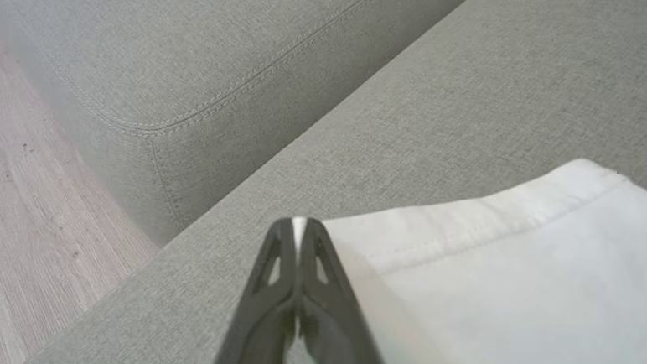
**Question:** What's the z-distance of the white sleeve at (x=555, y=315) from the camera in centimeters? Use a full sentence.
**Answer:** From where the picture was taken, the white sleeve at (x=555, y=315) is about 15.4 centimetres away.

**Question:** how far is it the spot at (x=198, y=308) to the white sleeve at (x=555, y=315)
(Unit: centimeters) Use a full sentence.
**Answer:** The spot at (x=198, y=308) and the white sleeve at (x=555, y=315) sit about 15.2 centimetres from each other.

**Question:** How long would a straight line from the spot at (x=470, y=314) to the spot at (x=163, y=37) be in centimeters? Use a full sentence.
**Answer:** As the crow flies, the spot at (x=470, y=314) to the spot at (x=163, y=37) is 33.8 centimetres.

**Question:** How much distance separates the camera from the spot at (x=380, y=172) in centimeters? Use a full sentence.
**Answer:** The spot at (x=380, y=172) has a depth from the camera of 22.2 centimetres.

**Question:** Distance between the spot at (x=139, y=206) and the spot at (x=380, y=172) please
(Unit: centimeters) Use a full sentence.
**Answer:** In the real scene, the spot at (x=139, y=206) and the spot at (x=380, y=172) are separated by 25.1 centimetres, point to point.

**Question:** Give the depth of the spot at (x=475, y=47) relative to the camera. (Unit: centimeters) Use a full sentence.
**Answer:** The spot at (x=475, y=47) has a depth from the camera of 27.5 centimetres.

